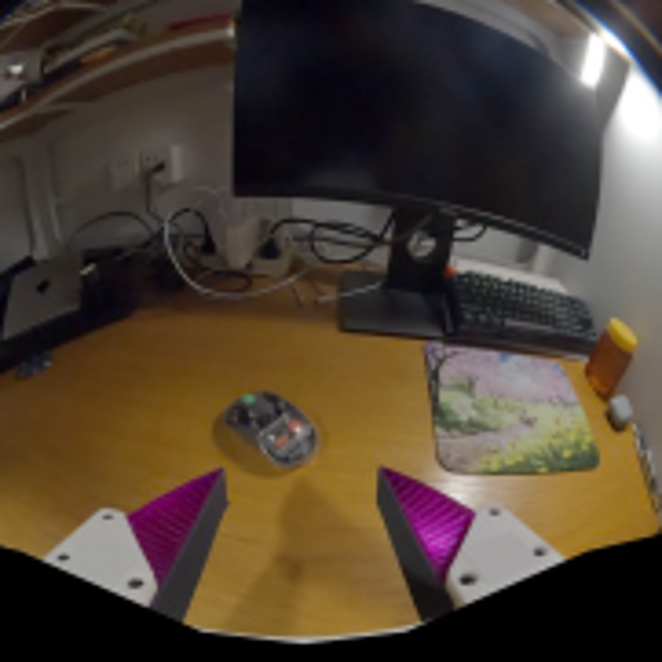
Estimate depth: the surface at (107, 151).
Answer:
I'd estimate 0.512 meters.
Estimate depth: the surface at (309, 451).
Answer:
I'd estimate 0.275 meters.
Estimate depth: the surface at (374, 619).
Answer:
I'd estimate 0.163 meters.
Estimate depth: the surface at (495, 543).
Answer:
I'd estimate 0.075 meters.
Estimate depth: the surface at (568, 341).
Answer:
I'd estimate 0.451 meters.
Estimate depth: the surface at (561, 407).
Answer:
I'd estimate 0.360 meters.
